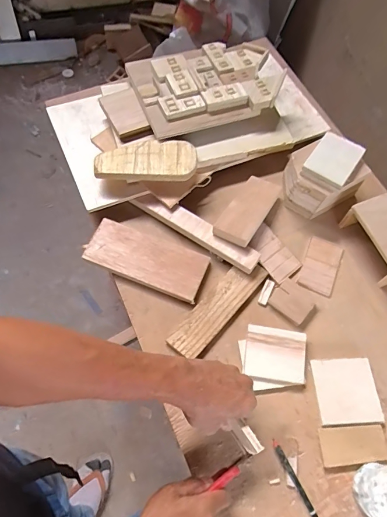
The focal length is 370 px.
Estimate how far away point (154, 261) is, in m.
0.60
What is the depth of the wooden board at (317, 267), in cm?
62.3
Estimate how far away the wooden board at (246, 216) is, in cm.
63.4
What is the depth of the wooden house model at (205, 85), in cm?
69.2
